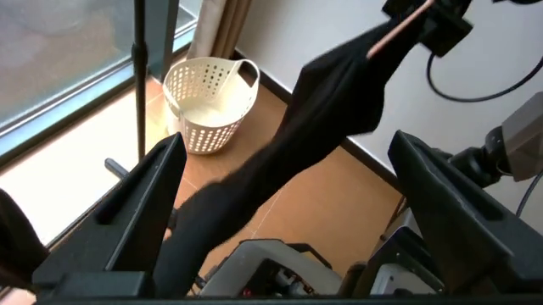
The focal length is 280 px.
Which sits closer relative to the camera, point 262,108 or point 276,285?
point 276,285

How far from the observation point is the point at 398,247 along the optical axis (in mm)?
526

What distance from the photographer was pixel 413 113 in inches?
55.43

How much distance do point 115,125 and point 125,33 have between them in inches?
16.81

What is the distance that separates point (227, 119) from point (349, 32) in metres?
0.732

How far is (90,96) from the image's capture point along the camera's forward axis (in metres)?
1.250

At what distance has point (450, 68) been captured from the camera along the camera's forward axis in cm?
118.8

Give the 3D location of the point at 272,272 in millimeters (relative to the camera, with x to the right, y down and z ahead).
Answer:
(14, 441, 1008)

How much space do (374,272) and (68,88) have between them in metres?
1.383

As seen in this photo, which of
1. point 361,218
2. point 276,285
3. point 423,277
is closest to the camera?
point 423,277

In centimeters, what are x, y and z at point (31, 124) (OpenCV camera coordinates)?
(-97.1, -11.9, 110.8)

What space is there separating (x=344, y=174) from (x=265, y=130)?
21.97 inches

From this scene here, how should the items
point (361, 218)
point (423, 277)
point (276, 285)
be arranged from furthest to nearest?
point (361, 218) > point (276, 285) > point (423, 277)

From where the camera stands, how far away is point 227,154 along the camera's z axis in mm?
1432

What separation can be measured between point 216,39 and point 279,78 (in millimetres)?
431

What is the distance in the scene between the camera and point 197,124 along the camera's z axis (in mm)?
1068

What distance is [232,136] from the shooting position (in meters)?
1.491

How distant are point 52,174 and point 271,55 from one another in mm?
1176

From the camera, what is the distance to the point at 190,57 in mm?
1465

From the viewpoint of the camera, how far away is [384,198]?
66.98 inches

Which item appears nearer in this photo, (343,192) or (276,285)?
(276,285)

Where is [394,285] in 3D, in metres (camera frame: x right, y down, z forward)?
(0.214, 0.226, 0.463)

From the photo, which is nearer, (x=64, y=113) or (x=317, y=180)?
(x=64, y=113)
